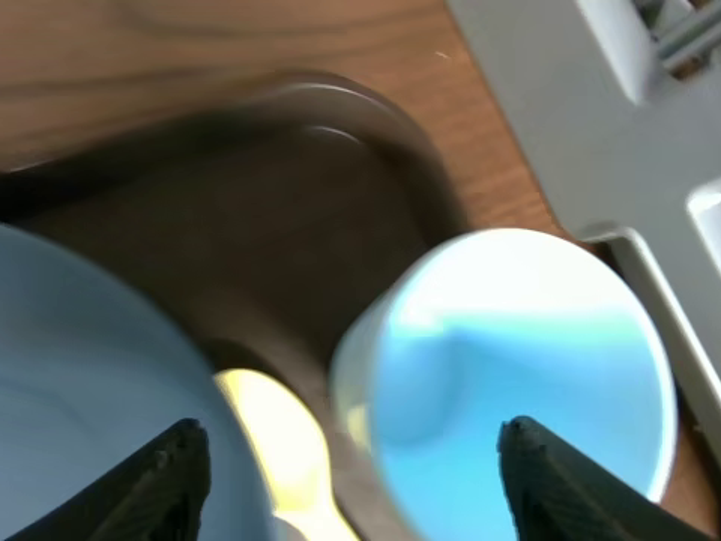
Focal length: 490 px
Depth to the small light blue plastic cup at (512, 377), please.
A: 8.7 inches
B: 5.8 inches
B

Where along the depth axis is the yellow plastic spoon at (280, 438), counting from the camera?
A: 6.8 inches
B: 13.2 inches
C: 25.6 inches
A

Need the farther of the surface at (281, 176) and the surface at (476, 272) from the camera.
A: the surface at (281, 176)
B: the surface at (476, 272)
A

